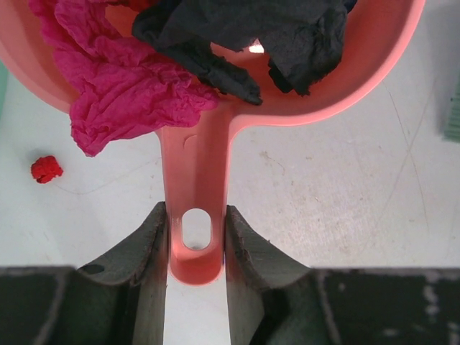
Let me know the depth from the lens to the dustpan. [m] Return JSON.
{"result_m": 0.120}

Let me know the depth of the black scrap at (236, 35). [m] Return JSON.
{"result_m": 0.096}

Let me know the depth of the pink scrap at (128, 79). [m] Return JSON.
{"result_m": 0.103}

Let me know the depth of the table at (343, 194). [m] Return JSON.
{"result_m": 0.399}

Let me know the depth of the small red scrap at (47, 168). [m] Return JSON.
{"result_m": 0.383}

